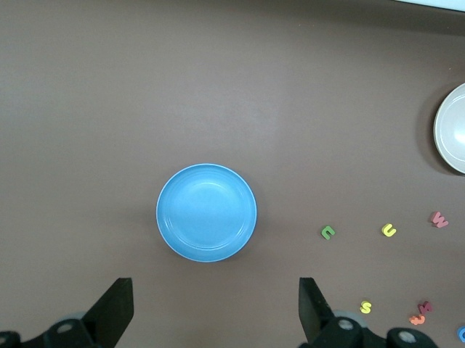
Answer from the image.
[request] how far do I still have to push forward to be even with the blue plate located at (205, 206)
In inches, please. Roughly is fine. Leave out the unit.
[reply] 16
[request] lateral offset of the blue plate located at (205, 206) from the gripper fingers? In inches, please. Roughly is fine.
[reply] 2 to the left
